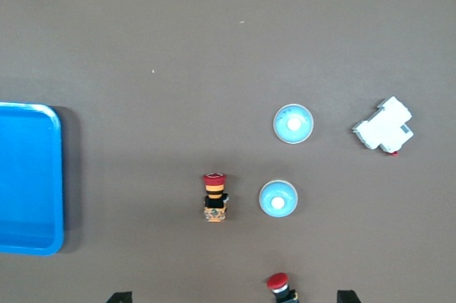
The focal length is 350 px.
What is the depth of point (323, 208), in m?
0.59
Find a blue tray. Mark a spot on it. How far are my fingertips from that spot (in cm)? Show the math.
Where the fingertips would meet: pixel (234, 297), depth ≈ 16.4 cm
Blue tray: pixel (15, 138), depth ≈ 60.6 cm
Forward = object depth - fingertip depth = 60.6 - 16.4 = 44.2 cm
Right of the fingertips ≈ -41.6 cm
Down from the fingertips ≈ -11.8 cm
Total distance = sqrt(forward^2 + right^2 + down^2) = sqrt(44.2^2 + (-41.6)^2 + (-11.8)^2) = 61.8 cm
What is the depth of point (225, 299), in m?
0.62
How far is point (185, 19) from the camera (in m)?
0.56
